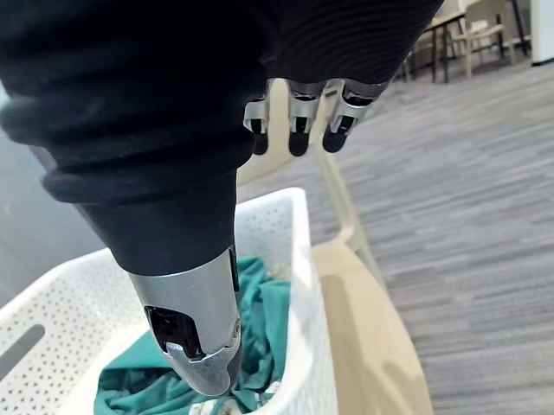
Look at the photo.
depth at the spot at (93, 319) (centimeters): 36.1
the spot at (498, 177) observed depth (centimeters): 108.0
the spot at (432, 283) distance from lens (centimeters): 75.8
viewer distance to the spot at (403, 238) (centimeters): 99.7
